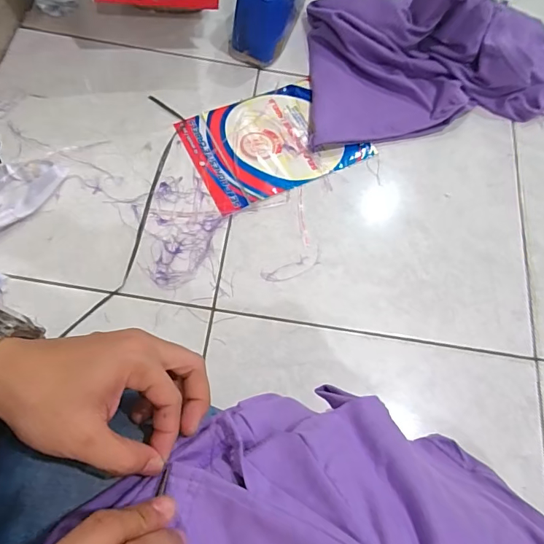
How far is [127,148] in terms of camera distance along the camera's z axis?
1.942 feet

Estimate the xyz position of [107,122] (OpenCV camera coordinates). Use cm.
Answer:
(-23.2, -21.0, 60.5)

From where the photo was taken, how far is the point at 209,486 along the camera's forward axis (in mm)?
265

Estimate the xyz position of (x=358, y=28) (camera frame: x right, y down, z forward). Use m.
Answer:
(0.124, -0.352, 0.642)

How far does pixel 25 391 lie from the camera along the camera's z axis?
0.229 meters

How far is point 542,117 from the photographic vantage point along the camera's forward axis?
661mm

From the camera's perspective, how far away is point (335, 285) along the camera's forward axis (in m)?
0.546

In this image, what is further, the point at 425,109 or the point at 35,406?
the point at 425,109

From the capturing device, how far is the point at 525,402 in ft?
1.657

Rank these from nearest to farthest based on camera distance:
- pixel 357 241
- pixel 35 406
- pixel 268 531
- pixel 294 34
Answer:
pixel 35 406, pixel 268 531, pixel 357 241, pixel 294 34

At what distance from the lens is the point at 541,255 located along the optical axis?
0.585m

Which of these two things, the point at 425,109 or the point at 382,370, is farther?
the point at 425,109

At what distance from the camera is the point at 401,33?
635 mm

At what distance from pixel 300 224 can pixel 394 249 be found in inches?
4.96

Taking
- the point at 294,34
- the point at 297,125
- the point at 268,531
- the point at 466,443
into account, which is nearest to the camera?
the point at 268,531

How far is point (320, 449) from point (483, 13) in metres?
0.614

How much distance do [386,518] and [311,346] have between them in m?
0.245

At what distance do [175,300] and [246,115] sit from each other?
0.295 metres

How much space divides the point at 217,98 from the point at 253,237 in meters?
0.232

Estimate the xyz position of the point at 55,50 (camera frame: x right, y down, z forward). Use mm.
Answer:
(-325, -331, 645)

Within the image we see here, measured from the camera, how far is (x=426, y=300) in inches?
21.46

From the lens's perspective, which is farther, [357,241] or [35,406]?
[357,241]

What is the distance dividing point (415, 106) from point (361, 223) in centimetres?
21.2
